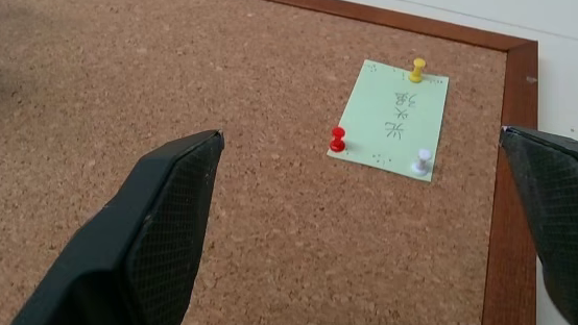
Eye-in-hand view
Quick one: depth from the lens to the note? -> 22 centimeters
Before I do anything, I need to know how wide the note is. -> 5 centimeters
